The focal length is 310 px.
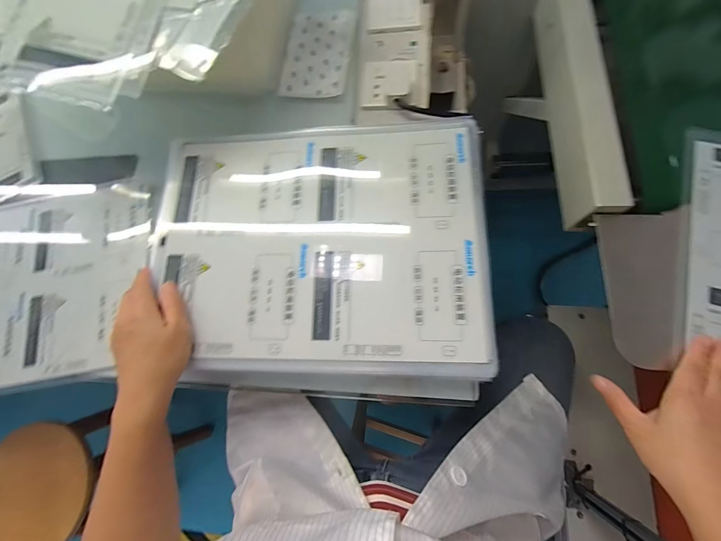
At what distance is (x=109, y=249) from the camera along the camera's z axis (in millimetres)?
445

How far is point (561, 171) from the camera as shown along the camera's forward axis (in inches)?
17.67

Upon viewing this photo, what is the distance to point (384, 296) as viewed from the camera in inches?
13.19

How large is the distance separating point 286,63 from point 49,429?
978 millimetres

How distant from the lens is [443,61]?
1.495 feet

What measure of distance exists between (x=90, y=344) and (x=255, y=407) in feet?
0.779

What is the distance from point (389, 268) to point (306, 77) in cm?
36.4

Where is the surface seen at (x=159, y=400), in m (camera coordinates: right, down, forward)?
(-0.196, 0.128, 0.308)

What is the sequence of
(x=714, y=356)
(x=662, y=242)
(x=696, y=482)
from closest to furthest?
(x=696, y=482) < (x=714, y=356) < (x=662, y=242)

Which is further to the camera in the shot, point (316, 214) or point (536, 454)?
point (536, 454)

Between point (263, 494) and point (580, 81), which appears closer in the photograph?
point (263, 494)

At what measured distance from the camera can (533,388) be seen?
18.16 inches

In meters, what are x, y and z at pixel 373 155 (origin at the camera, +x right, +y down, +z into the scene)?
(0.016, -0.140, 0.383)

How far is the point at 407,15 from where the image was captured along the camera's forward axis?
0.524m

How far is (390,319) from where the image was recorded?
329 mm

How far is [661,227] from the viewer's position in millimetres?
370

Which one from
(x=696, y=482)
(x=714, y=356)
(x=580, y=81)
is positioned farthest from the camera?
(x=580, y=81)

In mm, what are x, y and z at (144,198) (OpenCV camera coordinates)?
(-328, -109, 477)

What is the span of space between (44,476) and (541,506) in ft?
3.485

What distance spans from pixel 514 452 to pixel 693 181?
15.72 inches

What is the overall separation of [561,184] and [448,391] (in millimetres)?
334

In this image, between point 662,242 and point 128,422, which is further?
point 662,242

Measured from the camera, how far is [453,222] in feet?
1.130
